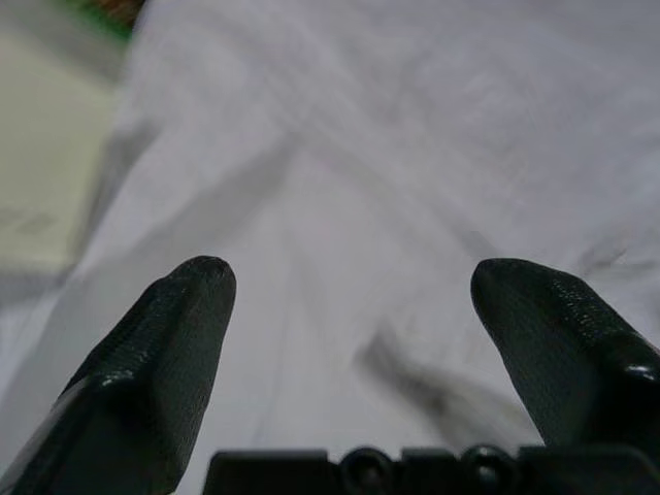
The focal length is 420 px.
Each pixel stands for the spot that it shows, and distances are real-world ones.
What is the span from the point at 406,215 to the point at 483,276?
0.950 feet

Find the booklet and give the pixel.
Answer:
(41, 197)

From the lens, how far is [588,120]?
0.49 metres

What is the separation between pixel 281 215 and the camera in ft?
1.25

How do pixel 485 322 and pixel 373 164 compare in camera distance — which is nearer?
pixel 485 322

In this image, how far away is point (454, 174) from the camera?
42.3 cm

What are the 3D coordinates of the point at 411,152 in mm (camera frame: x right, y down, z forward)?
(86, -100, 446)

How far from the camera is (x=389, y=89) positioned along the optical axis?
0.53 meters

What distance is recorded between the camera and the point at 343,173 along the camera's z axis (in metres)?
0.42

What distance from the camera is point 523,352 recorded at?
0.264 ft

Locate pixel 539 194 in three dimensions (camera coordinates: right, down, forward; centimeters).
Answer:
(20.4, -5.0, 40.6)

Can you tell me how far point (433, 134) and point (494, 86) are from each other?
0.466 ft

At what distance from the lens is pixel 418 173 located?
423mm

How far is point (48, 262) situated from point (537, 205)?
1.428 ft

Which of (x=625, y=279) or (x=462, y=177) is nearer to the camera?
(x=625, y=279)

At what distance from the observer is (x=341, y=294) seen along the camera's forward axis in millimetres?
328

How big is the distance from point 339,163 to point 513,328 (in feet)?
1.19
